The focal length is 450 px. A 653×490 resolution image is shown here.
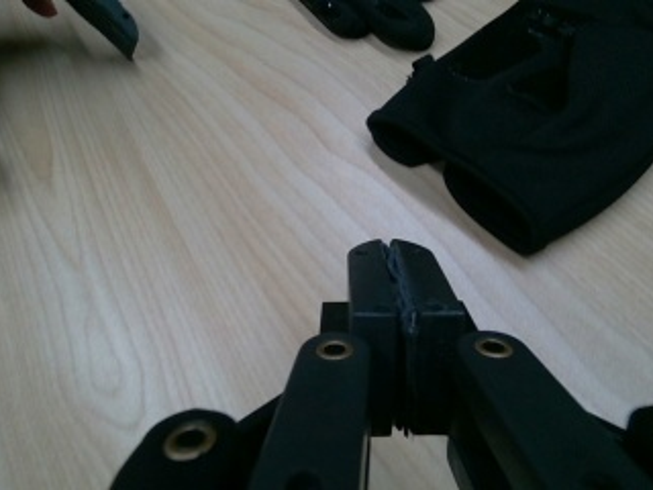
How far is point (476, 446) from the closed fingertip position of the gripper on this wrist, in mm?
52

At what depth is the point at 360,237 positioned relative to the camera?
0.17 meters

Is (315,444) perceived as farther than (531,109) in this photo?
No

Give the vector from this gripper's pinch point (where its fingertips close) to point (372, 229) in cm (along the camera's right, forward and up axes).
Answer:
(0.3, 5.5, 1.2)

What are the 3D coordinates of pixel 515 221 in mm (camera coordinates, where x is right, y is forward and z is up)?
(68, 155, 8)

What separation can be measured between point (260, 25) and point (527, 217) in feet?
0.59

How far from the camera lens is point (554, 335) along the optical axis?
0.14m

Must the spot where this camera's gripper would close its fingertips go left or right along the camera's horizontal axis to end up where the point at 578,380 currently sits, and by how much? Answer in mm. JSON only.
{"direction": "right", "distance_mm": 63}

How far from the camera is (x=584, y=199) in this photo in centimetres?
15.4

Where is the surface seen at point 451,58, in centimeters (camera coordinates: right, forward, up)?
(5.8, 20.2, 8.6)

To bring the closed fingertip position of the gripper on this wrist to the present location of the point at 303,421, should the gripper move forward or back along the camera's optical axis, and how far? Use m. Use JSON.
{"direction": "back", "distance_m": 0.058}

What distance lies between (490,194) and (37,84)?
0.751 feet

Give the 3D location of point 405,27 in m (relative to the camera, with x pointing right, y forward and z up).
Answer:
(0.039, 0.215, 0.107)

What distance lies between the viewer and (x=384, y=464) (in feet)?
0.41

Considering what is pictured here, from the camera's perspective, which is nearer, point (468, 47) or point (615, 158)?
point (615, 158)

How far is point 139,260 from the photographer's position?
6.66 inches

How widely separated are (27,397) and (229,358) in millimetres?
65

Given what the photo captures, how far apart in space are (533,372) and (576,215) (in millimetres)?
114

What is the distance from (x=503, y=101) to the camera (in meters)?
0.18

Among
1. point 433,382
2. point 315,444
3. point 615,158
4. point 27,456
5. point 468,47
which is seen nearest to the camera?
point 315,444

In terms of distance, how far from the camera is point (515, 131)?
0.17 m

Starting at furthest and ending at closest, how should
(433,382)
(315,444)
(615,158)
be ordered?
(615,158)
(433,382)
(315,444)

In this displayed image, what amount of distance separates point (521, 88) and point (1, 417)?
224 mm

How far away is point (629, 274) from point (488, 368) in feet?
0.39

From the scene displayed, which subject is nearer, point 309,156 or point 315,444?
point 315,444

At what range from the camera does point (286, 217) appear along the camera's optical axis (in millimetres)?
173

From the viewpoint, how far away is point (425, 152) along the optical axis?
181mm
